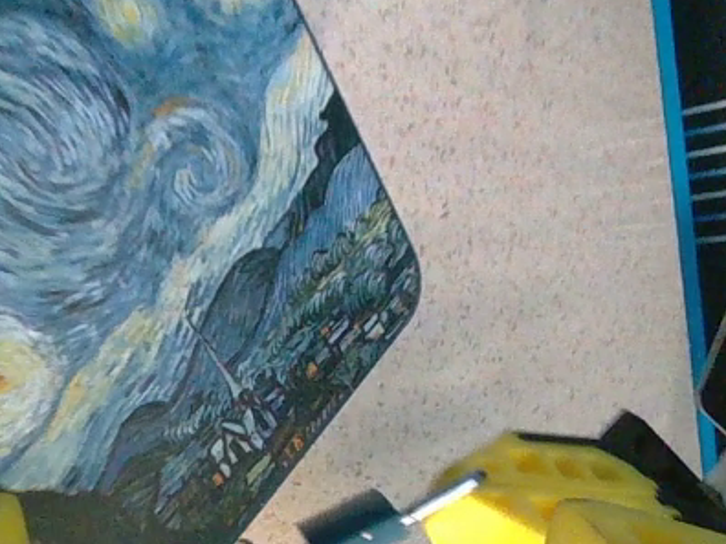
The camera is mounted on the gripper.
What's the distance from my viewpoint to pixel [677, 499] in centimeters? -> 21.4
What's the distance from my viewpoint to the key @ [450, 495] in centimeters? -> 18.6
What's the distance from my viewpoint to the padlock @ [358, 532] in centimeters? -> 18.3
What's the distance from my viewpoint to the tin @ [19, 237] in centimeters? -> 11.8
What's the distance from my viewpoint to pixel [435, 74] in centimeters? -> 35.4
